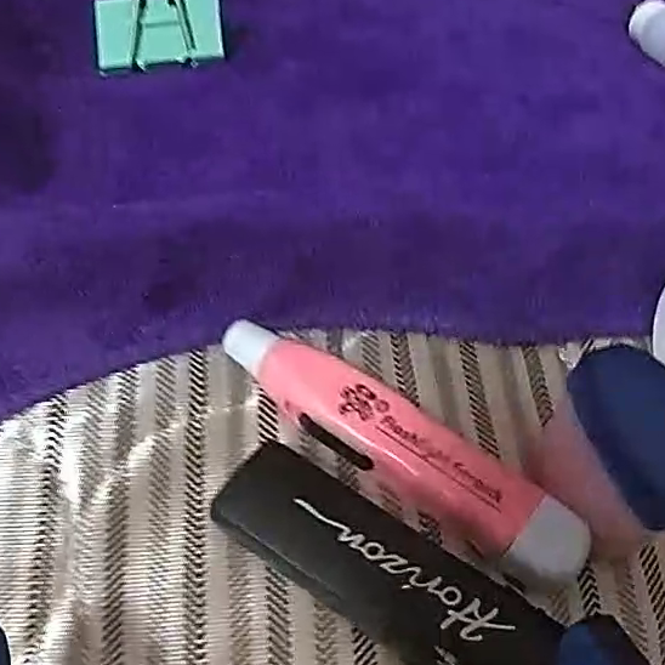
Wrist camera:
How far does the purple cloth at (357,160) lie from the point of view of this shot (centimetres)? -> 20.1 cm
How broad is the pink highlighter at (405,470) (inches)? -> 0.7 in
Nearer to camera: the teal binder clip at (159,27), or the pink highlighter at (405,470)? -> the pink highlighter
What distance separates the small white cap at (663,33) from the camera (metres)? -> 0.234 m
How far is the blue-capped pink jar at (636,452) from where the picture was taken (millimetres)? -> 121 mm
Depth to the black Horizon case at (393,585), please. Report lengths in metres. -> 0.131 m
